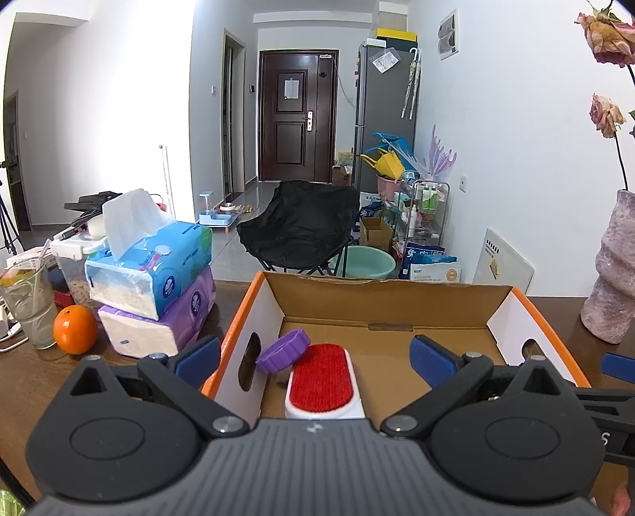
How far from the camera would you say the open cardboard box at (x=397, y=296) is? -> About 0.34 metres
how far apart pixel (x=327, y=62) and pixel (x=114, y=87) -> About 2.98 metres
I want to know how far pixel (x=276, y=499) is from the camera. -> About 0.04 metres
Does this frame include the black chair? (yes/no) -> Yes
